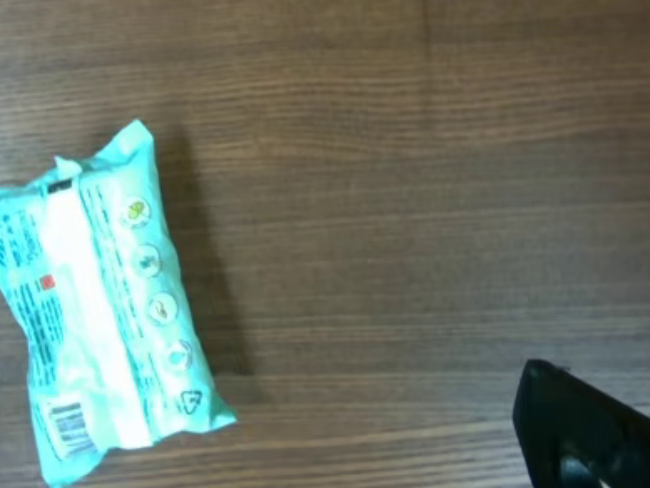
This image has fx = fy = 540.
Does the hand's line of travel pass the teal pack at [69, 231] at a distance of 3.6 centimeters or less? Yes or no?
no
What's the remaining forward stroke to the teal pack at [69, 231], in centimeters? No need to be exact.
Still 11 centimeters.
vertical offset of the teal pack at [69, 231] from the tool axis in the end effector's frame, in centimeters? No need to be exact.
Move 3 centimeters down.
